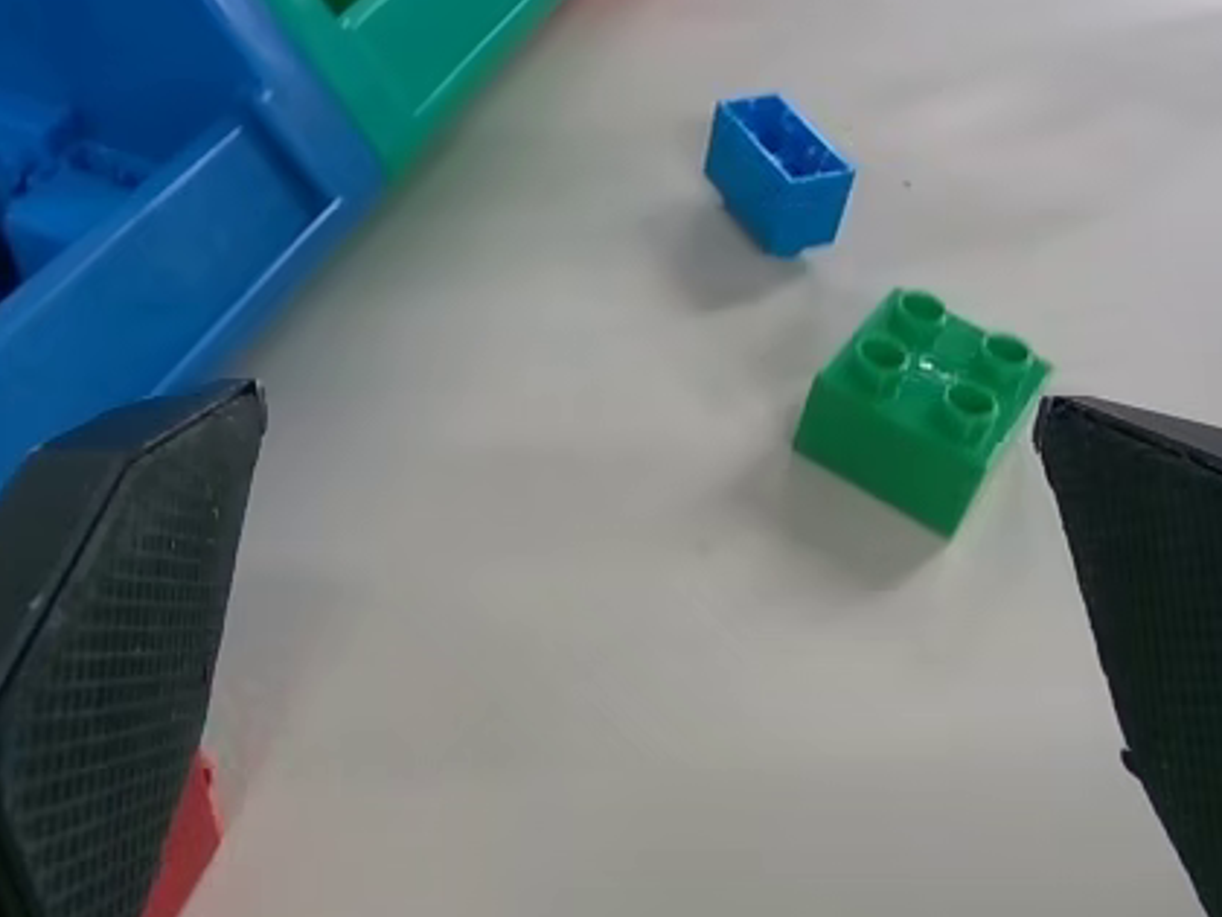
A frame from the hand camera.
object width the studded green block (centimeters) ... 3.0
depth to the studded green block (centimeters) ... 19.3
